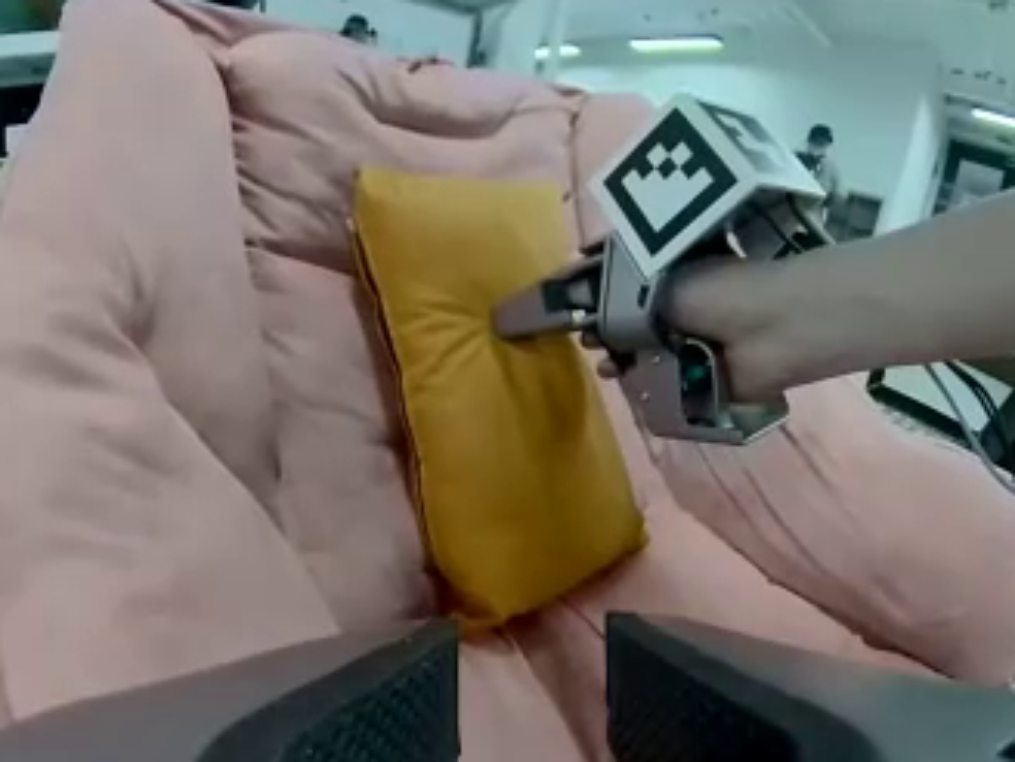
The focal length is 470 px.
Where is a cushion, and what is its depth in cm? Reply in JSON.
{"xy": [496, 407], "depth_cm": 31.9}
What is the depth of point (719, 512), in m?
0.433
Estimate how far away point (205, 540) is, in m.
0.160
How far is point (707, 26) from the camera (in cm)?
409.7
